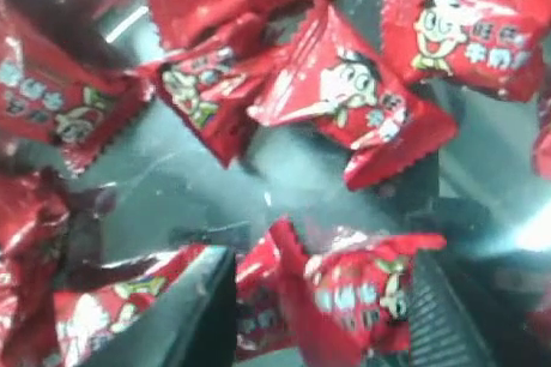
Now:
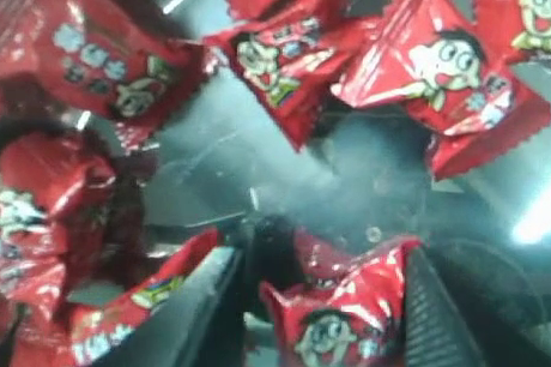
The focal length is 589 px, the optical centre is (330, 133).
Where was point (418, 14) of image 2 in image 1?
[322, 41]
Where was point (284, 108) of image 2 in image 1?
[207, 129]
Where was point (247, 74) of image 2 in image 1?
[174, 100]
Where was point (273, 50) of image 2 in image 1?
[192, 78]
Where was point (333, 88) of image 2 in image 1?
[249, 109]
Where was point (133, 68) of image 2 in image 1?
[70, 99]
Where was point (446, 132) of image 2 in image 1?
[351, 146]
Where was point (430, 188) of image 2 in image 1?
[352, 199]
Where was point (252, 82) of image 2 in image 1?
[178, 107]
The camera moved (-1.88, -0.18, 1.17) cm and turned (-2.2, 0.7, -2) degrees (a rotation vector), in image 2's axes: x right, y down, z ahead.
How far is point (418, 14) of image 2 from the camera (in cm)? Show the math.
Match in image 1: (322, 41)
Lens distortion: small
With the camera's turn undone = (322, 41) rotated by (2.2, -0.7, 2) degrees = (318, 17)
Disparity in x = 318 − 418 = -100 px
Pixels from centre = 318 − 330 = -12 px
Depth = (focal length × move right − pixels from centre × move ahead) ÷ disparity = (589 × (-1.88) − (-12) × 1.17) ÷ (-100) = (-1107.32 − (-14.04)) ÷ (-100) = -1093.28 ÷ (-100) = 10.9 cm
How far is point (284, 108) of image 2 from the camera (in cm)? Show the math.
Match in image 1: (207, 129)
Lens distortion: small
With the camera's turn undone = (207, 129) rotated by (2.2, -0.7, 2) degrees = (200, 102)
Disparity in x = 200 − 284 = -84 px
Pixels from centre = 200 − 330 = -130 px
Depth = (focal length × move right − pixels from centre × move ahead) ÷ disparity = (589 × (-1.88) − (-130) × 1.17) ÷ (-84) = (-1107.32 − (-152.1)) ÷ (-84) = -955.22 ÷ (-84) = 11.4 cm
